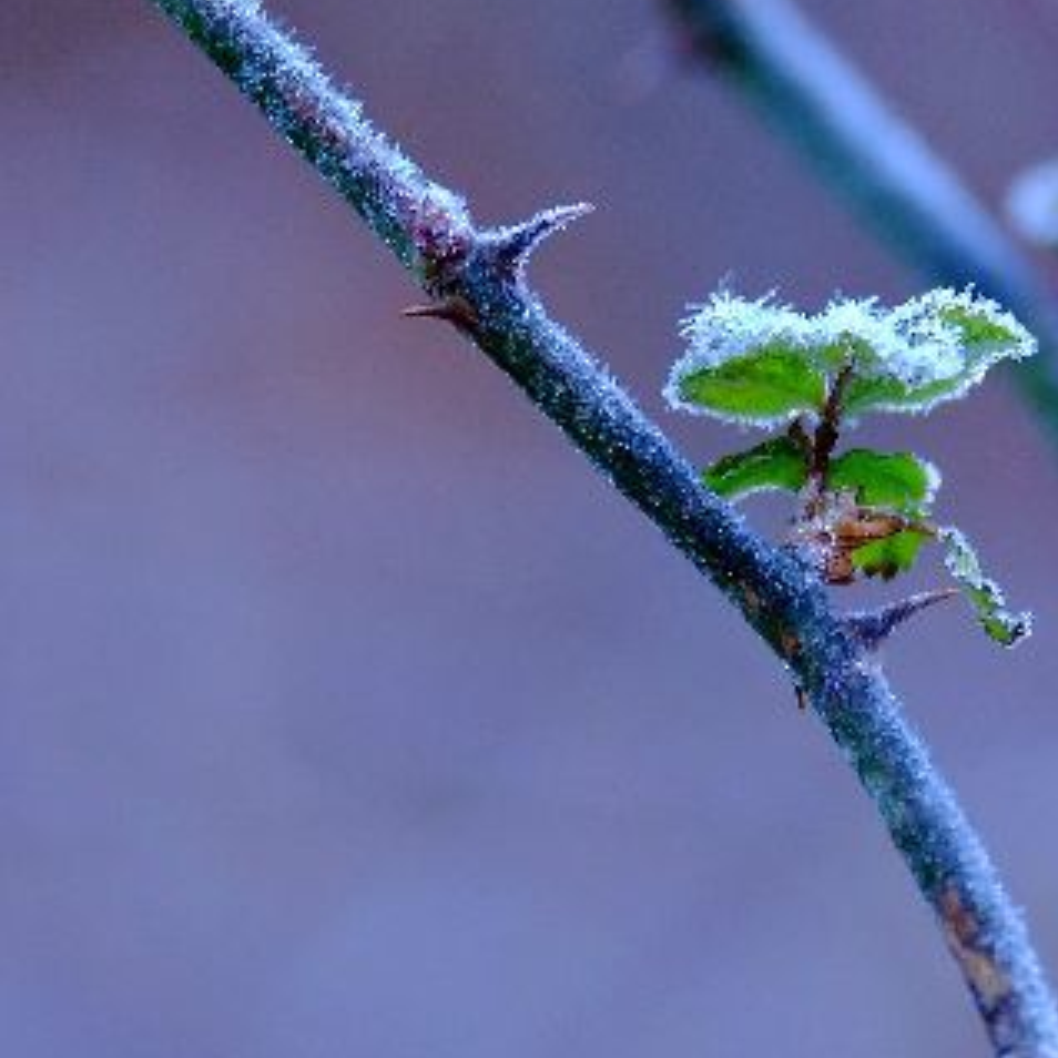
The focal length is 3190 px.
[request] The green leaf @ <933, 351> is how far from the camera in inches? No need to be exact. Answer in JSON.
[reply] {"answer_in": 8}
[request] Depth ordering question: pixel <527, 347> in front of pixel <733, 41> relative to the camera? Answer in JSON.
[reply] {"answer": true}
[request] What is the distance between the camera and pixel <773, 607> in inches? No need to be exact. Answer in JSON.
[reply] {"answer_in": 8}
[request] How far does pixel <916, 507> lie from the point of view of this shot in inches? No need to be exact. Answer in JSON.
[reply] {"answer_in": 9}
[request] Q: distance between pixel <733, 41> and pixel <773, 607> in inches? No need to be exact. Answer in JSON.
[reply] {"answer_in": 4}
